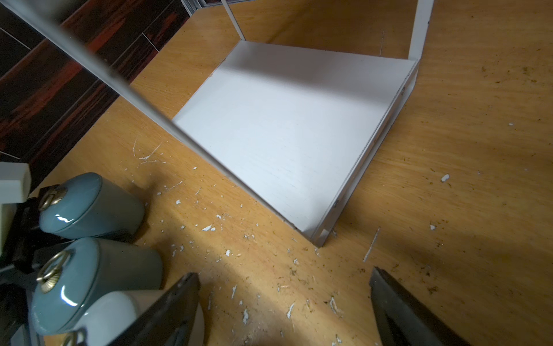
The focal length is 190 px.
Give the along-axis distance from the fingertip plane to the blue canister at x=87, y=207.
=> The blue canister at x=87, y=207: 11.8 centimeters.
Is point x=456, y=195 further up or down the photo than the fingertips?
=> Point x=456, y=195 is further up in the photo.
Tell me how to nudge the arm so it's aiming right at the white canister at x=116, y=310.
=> The offset is 12.0 centimeters to the left and 5.9 centimeters down.
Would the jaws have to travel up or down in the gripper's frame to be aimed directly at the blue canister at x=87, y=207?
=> In gripper coordinates, the vertical direction toward the blue canister at x=87, y=207 is down.
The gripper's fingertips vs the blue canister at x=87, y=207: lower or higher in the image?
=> In the image, the gripper's fingertips appear lower than the blue canister at x=87, y=207.
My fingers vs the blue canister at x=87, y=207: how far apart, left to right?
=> Looks like 22.5 centimeters to the left.
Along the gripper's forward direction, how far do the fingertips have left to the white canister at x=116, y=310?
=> Something like 2.0 centimeters.
